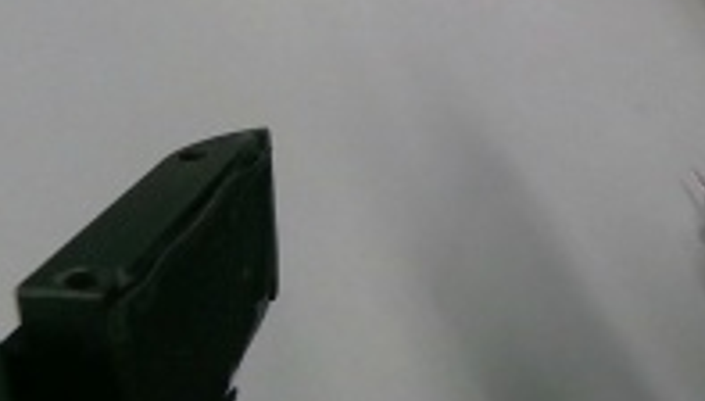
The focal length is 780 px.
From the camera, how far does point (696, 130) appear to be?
12.9 cm

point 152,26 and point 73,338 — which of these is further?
point 152,26

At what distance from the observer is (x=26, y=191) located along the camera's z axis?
0.178 m

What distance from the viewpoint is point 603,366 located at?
0.417 ft

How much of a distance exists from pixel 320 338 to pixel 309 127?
4.1 centimetres

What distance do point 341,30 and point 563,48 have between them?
4.6 centimetres

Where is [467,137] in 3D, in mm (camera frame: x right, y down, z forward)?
(22, -12, 145)

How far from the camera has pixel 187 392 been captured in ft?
0.262

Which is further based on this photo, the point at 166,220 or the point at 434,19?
the point at 434,19

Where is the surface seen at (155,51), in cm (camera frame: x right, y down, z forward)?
(-4.2, -3.2, 17.5)

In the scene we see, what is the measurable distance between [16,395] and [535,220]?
89mm

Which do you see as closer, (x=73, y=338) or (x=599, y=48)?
(x=73, y=338)

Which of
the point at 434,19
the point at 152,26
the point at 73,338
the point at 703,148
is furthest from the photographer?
the point at 152,26

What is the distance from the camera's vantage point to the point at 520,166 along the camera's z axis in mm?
140

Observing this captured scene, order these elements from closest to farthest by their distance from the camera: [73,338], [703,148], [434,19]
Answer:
[73,338], [703,148], [434,19]

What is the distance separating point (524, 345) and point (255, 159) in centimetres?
6.3

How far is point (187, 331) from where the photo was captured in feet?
0.259

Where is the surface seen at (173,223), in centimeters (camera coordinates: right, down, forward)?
(-1.6, 0.2, 7.7)

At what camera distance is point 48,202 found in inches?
6.92

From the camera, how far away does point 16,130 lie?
7.22 inches

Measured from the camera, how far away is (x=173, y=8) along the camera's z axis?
0.177 metres

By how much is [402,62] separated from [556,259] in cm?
4.9
